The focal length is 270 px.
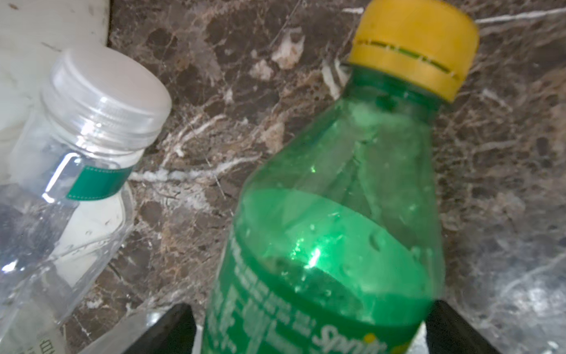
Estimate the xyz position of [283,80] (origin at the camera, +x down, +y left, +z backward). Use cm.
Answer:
(-3.9, -0.1, -11.6)

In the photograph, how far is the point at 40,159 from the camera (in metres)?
0.116

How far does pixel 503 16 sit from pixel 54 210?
7.05 inches

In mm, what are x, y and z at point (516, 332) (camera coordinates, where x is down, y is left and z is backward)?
(53, -85, -94)

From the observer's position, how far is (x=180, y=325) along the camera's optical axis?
0.316ft

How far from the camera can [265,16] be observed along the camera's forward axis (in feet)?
0.379

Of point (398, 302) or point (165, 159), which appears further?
point (165, 159)

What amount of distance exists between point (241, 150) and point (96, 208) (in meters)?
0.068

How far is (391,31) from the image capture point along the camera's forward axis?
5.9 cm

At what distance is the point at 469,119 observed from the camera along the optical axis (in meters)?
0.090

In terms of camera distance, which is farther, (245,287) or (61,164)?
(61,164)

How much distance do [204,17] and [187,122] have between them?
4.7cm

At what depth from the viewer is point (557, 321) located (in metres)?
0.088

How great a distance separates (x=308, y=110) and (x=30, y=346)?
0.649 feet

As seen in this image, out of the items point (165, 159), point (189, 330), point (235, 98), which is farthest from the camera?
point (165, 159)

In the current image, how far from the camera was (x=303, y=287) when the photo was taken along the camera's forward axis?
5.9cm

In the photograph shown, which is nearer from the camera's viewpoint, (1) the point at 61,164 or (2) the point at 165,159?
(1) the point at 61,164

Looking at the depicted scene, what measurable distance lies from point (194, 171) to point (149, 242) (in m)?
0.052

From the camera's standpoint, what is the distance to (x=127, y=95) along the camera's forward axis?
0.349ft

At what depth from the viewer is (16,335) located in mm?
153

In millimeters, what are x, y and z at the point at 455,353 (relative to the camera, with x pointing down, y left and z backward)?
(46, -48, -74)

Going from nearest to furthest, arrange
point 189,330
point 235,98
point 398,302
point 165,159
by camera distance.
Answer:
point 398,302 → point 189,330 → point 235,98 → point 165,159

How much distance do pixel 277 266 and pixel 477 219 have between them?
78 millimetres
